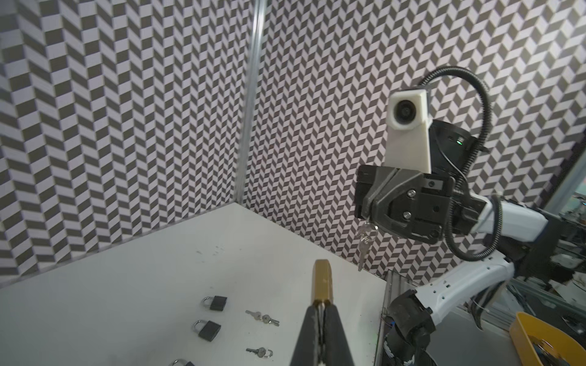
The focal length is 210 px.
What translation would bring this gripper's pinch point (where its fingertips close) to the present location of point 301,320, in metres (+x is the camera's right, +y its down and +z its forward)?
(-0.038, 0.221, 0.409)

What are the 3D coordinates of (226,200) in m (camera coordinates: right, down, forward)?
(-0.404, 0.002, 0.922)

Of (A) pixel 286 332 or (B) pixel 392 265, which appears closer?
(A) pixel 286 332

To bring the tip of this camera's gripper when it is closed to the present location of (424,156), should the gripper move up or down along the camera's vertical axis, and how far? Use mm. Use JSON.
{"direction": "up", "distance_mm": 96}

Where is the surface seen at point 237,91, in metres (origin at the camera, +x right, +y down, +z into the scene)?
(-0.297, -0.387, 0.771)

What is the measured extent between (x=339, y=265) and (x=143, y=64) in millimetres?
759

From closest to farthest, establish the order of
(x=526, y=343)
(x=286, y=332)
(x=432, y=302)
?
(x=432, y=302)
(x=286, y=332)
(x=526, y=343)

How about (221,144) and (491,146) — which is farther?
(221,144)

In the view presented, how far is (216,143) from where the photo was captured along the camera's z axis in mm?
768

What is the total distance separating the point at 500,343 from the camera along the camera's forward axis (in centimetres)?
60.0

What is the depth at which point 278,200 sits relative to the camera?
2.954ft

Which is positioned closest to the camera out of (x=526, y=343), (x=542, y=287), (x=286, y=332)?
(x=286, y=332)

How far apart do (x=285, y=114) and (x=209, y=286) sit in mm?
606

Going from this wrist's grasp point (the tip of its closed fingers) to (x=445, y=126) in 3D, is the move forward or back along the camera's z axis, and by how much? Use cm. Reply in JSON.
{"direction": "forward", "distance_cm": 16.2}

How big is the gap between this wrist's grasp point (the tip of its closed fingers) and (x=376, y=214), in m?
0.13

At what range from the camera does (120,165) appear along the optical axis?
0.53m

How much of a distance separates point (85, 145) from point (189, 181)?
0.911 ft

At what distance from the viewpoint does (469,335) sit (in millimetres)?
597

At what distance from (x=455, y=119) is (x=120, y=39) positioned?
843mm

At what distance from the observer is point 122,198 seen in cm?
55.2

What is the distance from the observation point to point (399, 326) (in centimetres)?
44.7

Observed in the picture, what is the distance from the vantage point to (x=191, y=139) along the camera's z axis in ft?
2.21

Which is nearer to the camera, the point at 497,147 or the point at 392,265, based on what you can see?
the point at 497,147

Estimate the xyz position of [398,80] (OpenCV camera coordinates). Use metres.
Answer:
(0.250, -0.345, 0.625)

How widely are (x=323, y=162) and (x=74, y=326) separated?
2.344ft

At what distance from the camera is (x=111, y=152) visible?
1.637 feet

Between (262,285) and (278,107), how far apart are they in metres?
0.61
